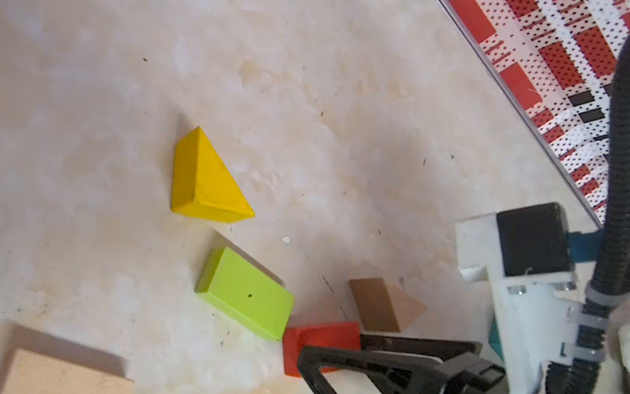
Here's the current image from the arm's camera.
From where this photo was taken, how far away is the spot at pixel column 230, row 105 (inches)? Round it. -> 11
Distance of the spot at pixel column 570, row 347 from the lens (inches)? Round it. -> 9
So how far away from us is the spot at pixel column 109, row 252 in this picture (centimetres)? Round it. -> 21
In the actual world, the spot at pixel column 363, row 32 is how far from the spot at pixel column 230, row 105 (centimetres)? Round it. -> 17
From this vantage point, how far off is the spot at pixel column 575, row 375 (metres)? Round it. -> 0.22
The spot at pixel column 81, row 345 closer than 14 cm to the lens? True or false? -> false
